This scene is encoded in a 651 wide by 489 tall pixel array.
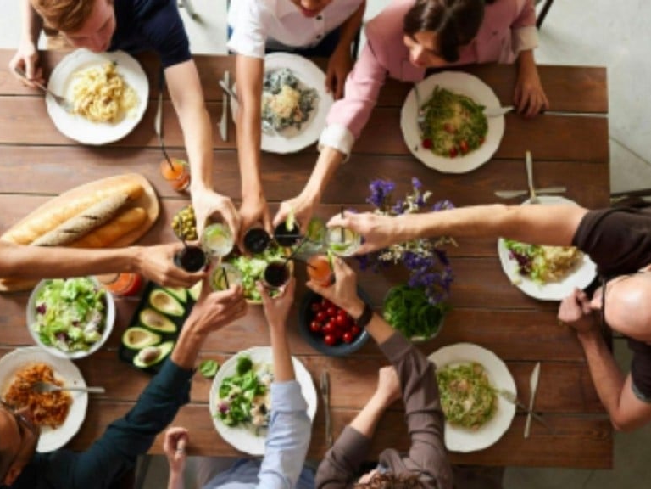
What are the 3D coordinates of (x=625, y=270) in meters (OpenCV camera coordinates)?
(0.97, 0.08, 2.13)

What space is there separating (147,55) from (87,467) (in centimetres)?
145

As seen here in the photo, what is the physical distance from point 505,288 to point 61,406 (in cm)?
159

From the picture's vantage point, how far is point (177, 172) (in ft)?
7.27

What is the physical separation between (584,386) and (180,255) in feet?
4.75

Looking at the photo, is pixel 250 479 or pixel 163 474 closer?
pixel 250 479

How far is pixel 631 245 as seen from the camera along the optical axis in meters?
2.06

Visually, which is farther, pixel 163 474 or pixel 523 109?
pixel 163 474

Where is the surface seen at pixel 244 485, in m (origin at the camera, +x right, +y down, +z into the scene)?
(-0.29, 0.85, 2.25)

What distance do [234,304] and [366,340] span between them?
0.48 m

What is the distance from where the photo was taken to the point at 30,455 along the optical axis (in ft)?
6.64

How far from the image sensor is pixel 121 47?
7.46 ft

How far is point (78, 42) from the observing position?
6.76 feet

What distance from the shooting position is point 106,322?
216 cm

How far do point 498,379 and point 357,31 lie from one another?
141cm

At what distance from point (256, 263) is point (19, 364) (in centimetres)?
89

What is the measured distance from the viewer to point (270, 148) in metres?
2.26

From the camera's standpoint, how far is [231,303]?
6.61ft

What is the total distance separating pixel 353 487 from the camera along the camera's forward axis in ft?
6.77

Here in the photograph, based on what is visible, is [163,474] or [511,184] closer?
[511,184]

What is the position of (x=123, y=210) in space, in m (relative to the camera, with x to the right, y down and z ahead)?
(-0.70, -0.12, 2.18)
